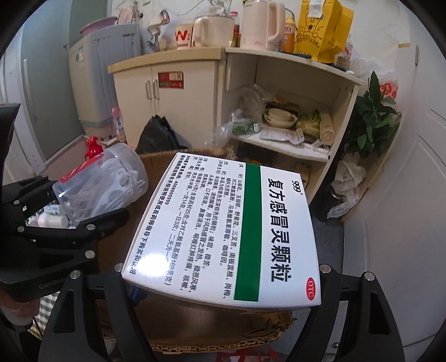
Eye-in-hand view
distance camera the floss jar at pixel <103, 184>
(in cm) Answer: approx. 11.9 centimeters
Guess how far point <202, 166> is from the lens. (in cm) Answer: approx. 9.1 centimeters
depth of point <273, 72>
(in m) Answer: approx. 0.749 meters
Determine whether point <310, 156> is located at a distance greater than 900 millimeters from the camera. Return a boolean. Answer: false
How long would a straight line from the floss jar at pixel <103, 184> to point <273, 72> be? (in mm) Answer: approx. 952 millimeters
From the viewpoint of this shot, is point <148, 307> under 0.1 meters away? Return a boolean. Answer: false
